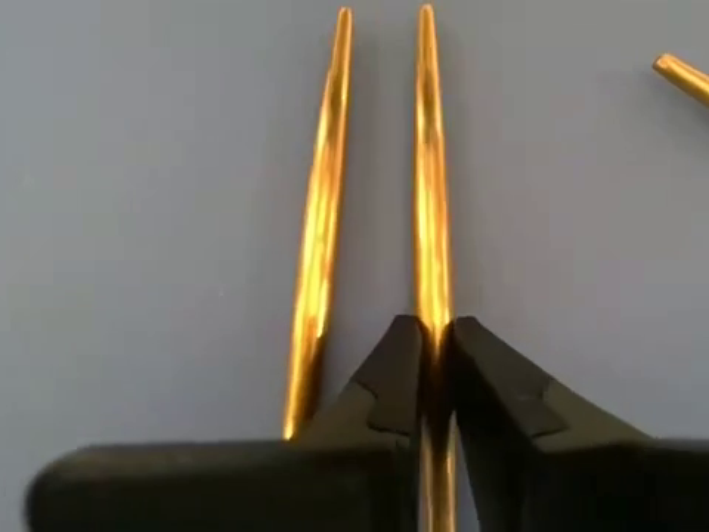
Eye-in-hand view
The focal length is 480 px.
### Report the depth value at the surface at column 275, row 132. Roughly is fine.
98 millimeters

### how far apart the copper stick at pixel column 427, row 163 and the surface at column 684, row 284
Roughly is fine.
56 millimeters

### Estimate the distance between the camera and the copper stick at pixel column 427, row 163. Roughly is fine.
96 millimeters

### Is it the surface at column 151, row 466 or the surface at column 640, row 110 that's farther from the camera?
The surface at column 640, row 110

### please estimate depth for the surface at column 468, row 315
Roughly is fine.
89 millimeters

